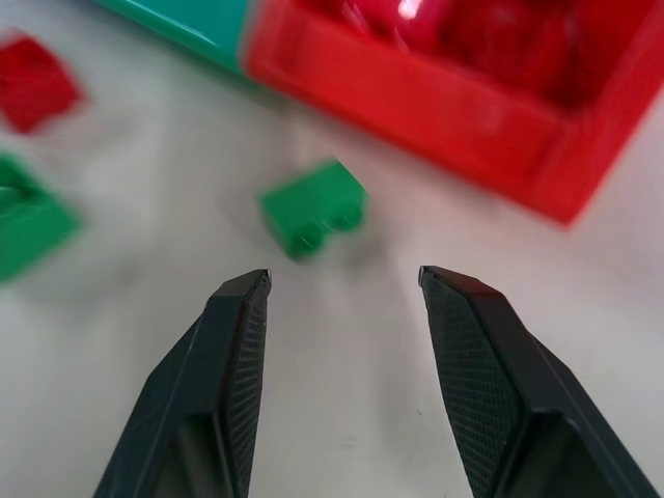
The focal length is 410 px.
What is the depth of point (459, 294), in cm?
7.9
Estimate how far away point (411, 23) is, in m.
0.118
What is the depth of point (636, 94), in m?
0.088
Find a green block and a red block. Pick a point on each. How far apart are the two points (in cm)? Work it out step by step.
Green block: pixel (319, 204), depth ≈ 11.7 cm
Red block: pixel (37, 90), depth ≈ 13.3 cm
Difference in the image plane ≈ 10.1 cm
Depth difference = 13.3 - 11.7 = 1.6 cm
Straight-line distance = √(difference in the image plane² + depth difference²) = √(10.1² + 1.6²) = 10.2 cm
